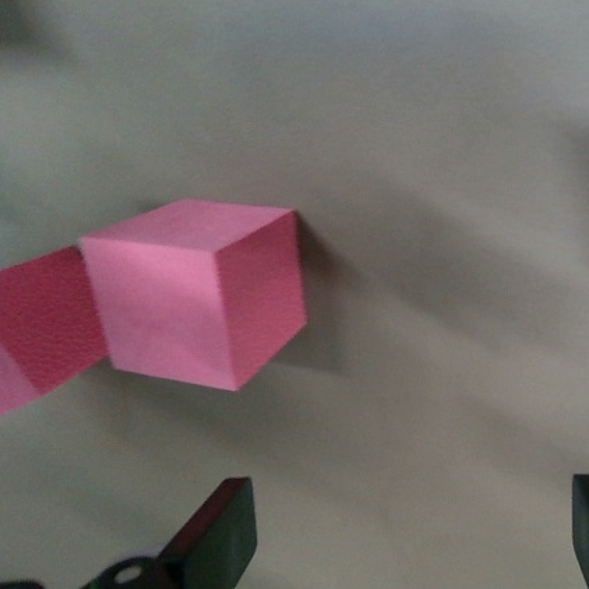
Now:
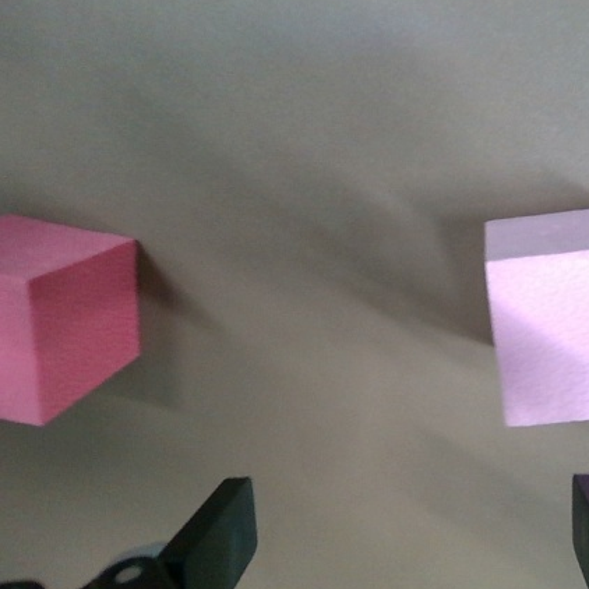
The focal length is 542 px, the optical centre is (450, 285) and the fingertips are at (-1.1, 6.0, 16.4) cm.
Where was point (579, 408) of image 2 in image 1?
out of view
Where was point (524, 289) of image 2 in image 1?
out of view
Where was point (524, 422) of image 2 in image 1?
out of view
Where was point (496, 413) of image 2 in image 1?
out of view
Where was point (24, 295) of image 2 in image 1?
[210, 268]
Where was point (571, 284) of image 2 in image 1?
out of view
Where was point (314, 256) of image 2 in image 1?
[471, 207]
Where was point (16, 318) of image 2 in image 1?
[206, 290]
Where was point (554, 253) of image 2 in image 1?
out of view
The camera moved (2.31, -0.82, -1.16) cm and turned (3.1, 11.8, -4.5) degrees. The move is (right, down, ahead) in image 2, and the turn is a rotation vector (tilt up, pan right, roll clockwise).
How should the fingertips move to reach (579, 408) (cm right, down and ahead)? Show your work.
Same point in image 1: out of view, so can't triangulate
Estimated depth ≈ 17.7 cm
Right of the camera = (x − centre x) × depth / focal length = (579 − 450) × 17.7 / 542 = 4.2 cm
Down from the camera = (y − centre y) × depth / focal length = (408 − 285) × 17.7 / 542 = 4.0 cm
From the fingertips = (right, down, depth) − fingertips = (4.2, 4.0, 17.7) − (-1.1, 6.0, 16.4) = (5.3, -2.0, 1.3) cm
Would closing now pinch that exact spot? no
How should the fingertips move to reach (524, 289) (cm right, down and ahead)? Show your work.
Same point in image 1: out of view, so can't triangulate
Estimated depth ≈ 16.6 cm
Right of the camera = (x − centre x) × depth / focal length = (524 − 450) × 16.6 / 542 = 2.3 cm
Down from the camera = (y − centre y) × depth / focal length = (289 − 285) × 16.6 / 542 = 0.1 cm
From the fingertips = (right, down, depth) − fingertips = (2.3, 0.1, 16.6) − (-1.1, 6.0, 16.4) = (3.4, -5.9, 0.2) cm
Would closing now pinch that exact spot? no
